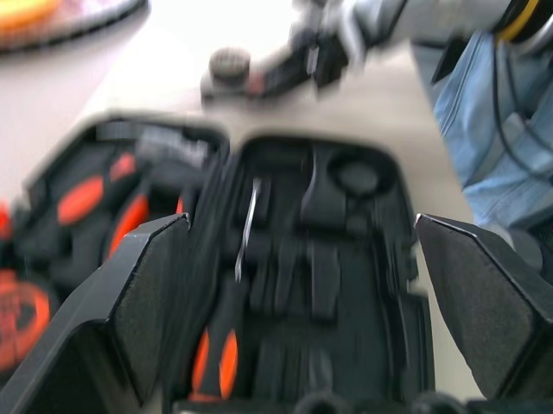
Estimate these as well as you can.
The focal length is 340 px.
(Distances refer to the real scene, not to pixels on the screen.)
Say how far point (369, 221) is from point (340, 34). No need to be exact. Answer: approx 0.17 meters
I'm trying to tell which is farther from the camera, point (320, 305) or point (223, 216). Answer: Point (223, 216), it's more distant.
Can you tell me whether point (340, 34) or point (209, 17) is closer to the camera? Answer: Looks like point (340, 34).
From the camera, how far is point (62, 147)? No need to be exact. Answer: Close to 0.29 meters.
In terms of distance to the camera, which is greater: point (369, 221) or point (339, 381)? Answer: It's point (369, 221).
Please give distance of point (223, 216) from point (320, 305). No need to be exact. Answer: About 0.09 meters, straight-line.
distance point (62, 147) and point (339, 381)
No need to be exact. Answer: I get 0.28 meters.
